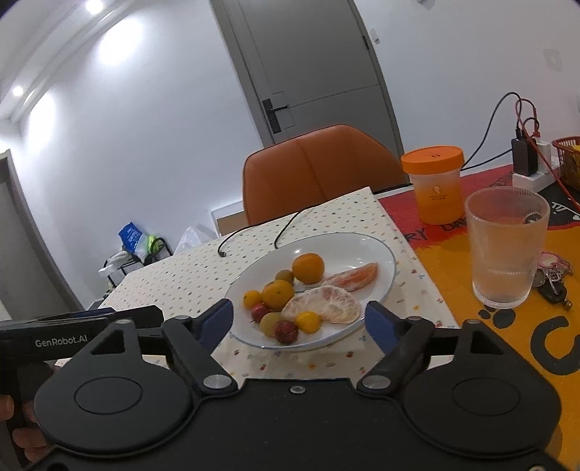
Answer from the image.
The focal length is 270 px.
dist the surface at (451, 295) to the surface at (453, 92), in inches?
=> 38.5 inches
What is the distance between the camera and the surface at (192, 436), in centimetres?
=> 3.8 centimetres
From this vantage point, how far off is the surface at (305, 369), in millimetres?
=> 236 millimetres
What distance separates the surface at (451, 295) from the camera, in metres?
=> 0.254 metres
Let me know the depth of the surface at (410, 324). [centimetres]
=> 9.2 centimetres
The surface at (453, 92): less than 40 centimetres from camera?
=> No
